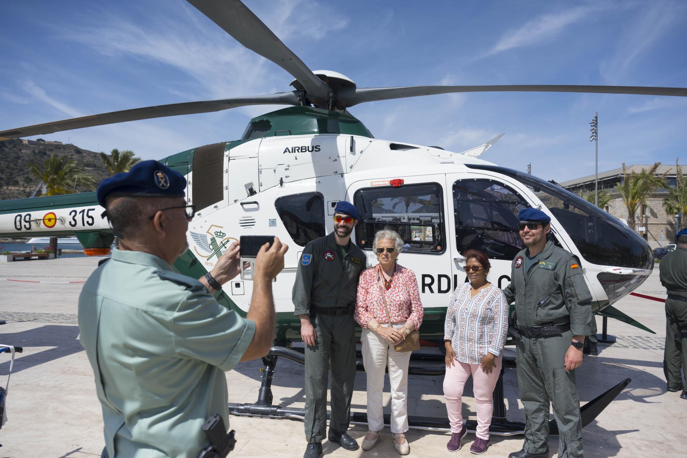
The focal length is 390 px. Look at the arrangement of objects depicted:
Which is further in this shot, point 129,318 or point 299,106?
point 299,106

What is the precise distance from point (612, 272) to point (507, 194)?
4.06ft

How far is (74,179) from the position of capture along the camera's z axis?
35.9 meters

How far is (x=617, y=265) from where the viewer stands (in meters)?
3.86

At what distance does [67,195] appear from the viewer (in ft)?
18.6

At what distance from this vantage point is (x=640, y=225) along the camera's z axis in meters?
33.8

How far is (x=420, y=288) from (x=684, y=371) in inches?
132

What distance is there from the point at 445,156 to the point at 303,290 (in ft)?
7.83

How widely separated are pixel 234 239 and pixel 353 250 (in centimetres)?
159

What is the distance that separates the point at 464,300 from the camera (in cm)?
334

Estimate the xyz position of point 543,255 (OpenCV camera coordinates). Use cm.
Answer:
(162, 22, 316)

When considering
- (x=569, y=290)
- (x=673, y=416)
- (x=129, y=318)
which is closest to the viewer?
(x=129, y=318)

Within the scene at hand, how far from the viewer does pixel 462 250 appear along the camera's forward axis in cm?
394

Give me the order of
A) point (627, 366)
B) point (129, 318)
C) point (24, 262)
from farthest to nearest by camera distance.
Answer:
point (24, 262)
point (627, 366)
point (129, 318)

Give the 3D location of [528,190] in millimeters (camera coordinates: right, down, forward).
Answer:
(1898, -398, 4012)

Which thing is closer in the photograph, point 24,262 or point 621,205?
point 24,262

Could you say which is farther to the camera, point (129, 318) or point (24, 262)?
point (24, 262)

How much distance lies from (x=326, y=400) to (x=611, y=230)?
10.7 feet

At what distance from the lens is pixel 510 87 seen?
4238 millimetres

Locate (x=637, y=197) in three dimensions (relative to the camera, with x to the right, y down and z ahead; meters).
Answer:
(22.88, -2.46, 30.48)

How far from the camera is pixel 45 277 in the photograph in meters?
15.7

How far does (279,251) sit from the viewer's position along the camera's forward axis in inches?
58.7

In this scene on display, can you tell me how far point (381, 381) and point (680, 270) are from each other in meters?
3.96
